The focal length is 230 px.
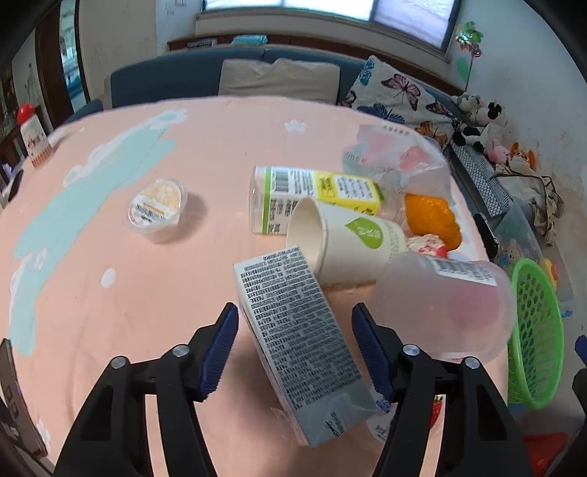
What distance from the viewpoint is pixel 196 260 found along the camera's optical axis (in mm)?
191

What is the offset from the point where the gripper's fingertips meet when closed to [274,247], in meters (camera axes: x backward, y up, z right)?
(-0.076, 0.036, -0.017)

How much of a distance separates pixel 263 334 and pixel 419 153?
7.61 inches

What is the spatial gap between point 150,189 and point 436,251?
0.899 feet

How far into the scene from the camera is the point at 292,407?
0.280ft

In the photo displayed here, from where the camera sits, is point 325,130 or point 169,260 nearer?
point 169,260

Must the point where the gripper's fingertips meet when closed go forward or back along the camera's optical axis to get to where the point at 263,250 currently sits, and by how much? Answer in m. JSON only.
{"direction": "forward", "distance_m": 0.074}

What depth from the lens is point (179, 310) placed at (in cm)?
16.4

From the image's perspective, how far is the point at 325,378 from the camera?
0.311 feet

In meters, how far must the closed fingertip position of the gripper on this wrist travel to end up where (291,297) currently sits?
0.020

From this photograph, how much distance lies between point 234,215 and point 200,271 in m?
0.068

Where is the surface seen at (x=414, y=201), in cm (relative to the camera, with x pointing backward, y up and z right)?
(-18.9, 4.5, 11.4)

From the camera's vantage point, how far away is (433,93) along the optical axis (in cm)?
82.9

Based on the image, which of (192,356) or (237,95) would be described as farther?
(237,95)

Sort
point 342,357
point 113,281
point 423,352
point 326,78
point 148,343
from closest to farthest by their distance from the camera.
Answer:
point 423,352 < point 342,357 < point 148,343 < point 113,281 < point 326,78

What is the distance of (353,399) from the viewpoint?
0.090 meters

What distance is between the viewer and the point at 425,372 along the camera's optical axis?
60 millimetres

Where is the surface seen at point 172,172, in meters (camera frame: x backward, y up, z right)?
(-0.252, 0.100, -0.156)

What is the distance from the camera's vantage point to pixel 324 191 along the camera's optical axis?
178 millimetres

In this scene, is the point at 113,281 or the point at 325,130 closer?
the point at 113,281

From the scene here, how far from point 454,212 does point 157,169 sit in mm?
438

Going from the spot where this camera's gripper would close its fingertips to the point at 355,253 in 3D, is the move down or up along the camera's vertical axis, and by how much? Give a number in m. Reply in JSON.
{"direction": "up", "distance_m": 0.032}

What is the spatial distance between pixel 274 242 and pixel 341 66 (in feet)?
3.651

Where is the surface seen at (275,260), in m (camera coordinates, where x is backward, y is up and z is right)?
(-0.124, -0.006, -0.010)

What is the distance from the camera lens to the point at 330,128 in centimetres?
35.3

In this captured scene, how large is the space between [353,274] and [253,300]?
0.240 feet

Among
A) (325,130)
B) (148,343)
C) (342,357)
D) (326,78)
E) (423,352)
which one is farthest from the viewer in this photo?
(326,78)
